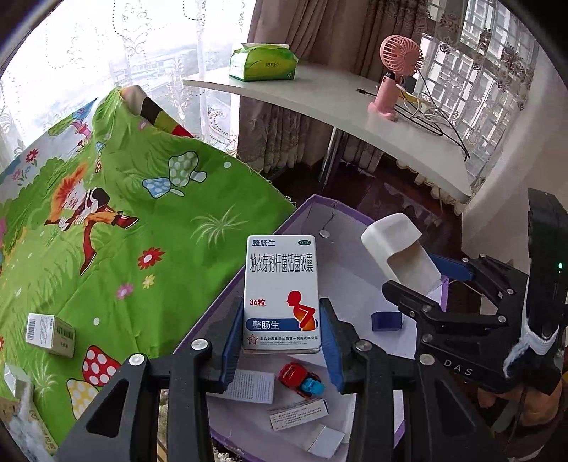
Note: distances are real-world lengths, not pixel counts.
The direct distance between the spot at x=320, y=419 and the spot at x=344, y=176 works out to 150.2 centimetres.
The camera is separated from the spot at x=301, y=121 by 97.0 centimetres.
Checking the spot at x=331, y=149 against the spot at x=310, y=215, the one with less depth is the spot at x=310, y=215.
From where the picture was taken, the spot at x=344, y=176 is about 147.3 centimetres away.
